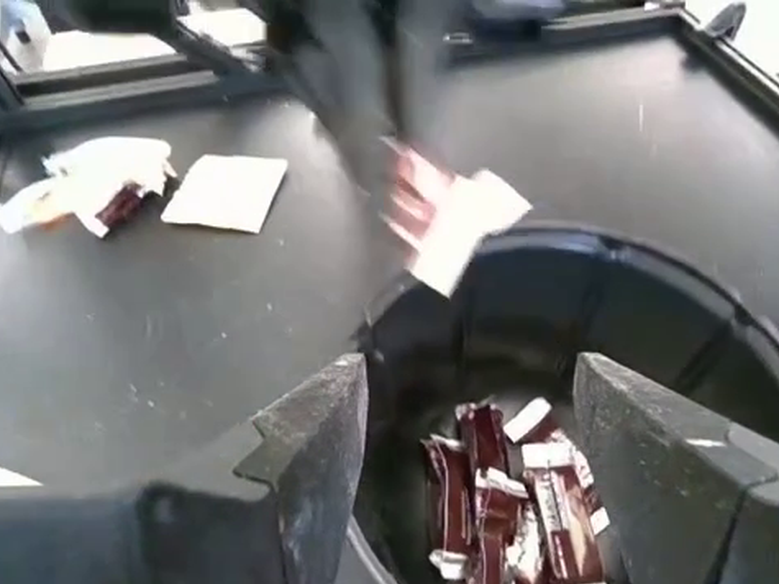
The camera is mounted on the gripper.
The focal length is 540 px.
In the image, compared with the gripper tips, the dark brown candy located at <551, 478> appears lower.
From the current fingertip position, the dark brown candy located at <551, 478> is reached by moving 6 cm to the right, 14 cm down and 14 cm forward.
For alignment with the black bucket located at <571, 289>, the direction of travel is right.
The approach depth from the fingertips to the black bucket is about 15 cm.
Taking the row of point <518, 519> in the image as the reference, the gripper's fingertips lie above it.
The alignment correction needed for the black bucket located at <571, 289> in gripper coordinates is 6 cm to the right and 4 cm down.
